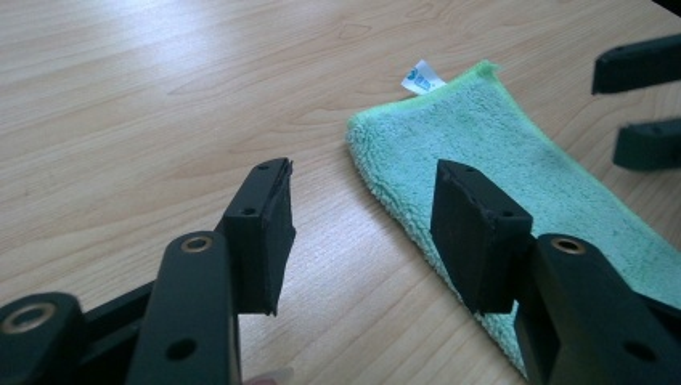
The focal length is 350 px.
Check whether the distance from the camera to the towel at (x=514, y=161) is below 50 centimeters. Reply YES or NO. Not visible? Then just say "n/a".
YES
I'd like the distance from the camera to the point at (x=538, y=321).
7.2 centimeters
Could you work out the distance between the point at (x=535, y=315) and the white tag at (x=423, y=77)? Not visible? Then just say "n/a".
18.1 centimeters
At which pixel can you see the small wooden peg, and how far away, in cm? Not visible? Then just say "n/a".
n/a
Check which of the point at (x=570, y=262) and the point at (x=214, y=101) is farther from the camera.
the point at (x=214, y=101)
